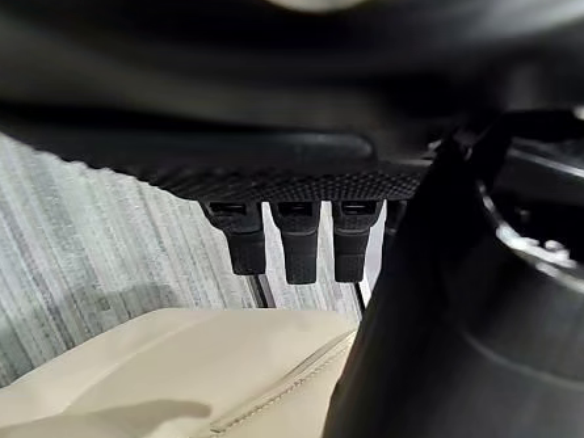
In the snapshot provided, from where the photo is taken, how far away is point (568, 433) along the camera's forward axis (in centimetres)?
6.0

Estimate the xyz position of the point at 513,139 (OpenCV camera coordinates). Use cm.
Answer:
(3.5, -1.3, 6.0)

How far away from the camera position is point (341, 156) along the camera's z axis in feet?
0.223

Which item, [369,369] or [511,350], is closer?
[511,350]

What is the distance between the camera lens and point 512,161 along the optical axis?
5.9 cm

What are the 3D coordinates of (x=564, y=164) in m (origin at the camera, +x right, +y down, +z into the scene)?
(0.042, -0.009, 0.058)

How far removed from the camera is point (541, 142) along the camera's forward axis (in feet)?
0.196

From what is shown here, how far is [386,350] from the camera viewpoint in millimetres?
79

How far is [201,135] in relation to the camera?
0.216 feet

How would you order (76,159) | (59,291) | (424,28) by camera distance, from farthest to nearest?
(59,291)
(76,159)
(424,28)

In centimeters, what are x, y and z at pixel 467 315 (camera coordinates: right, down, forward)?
(3.0, 1.6, 6.4)

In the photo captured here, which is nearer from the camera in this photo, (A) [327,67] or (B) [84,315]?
(A) [327,67]

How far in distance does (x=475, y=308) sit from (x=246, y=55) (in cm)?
5.3

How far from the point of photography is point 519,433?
0.207 feet

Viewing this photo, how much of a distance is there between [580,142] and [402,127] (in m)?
0.029

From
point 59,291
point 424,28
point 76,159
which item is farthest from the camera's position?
point 59,291

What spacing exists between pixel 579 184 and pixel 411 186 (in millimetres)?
37

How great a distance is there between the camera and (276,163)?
69mm

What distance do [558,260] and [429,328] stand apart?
0.025 metres

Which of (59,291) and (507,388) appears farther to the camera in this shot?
(59,291)

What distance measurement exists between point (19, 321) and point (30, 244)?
0.389 ft

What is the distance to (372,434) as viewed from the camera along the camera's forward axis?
7.9cm
